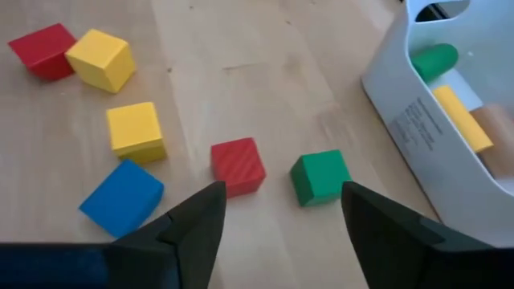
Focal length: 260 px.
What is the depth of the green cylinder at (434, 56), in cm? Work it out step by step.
Real size ≈ 2.8 cm
Endpoints: (429, 47), (443, 72)
Size in pixels = √((443 - 429)² + (72 - 47)²) = 29 px
Depth = focal length × real size / size in pixels = 260 × 2.8 / 29 = 25.1 cm
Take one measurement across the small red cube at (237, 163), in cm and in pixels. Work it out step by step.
Real size ≈ 3.8 cm
Endpoints: (232, 141), (244, 194)
Size in pixels = √((244 - 232)² + (194 - 141)²) = 54 px
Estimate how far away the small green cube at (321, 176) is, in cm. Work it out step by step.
Real size ≈ 4.0 cm
Endpoints: (293, 186), (347, 169)
Size in pixels = √((347 - 293)² + (186 - 169)²) = 57 px
Depth = focal length × real size / size in pixels = 260 × 4.0 / 57 = 18.2 cm
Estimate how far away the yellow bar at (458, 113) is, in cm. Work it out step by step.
Real size ≈ 6.1 cm
Endpoints: (439, 87), (484, 149)
Size in pixels = √((484 - 439)² + (149 - 87)²) = 77 px
Depth = focal length × real size / size in pixels = 260 × 6.1 / 77 = 20.6 cm
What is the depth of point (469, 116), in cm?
21.0
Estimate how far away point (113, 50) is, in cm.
18.7
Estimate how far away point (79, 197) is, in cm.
16.8
